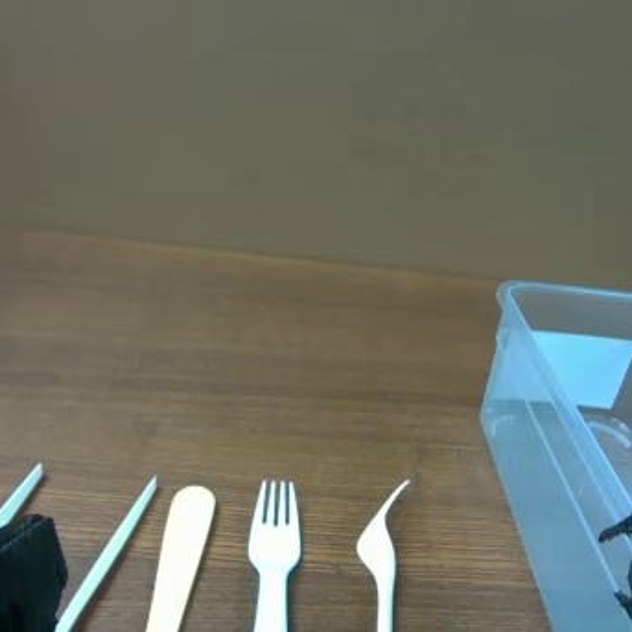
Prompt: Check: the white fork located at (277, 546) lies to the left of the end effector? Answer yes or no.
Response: Yes

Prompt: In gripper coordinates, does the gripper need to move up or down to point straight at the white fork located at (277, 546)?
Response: Down

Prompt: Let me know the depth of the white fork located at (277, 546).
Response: 0.301m

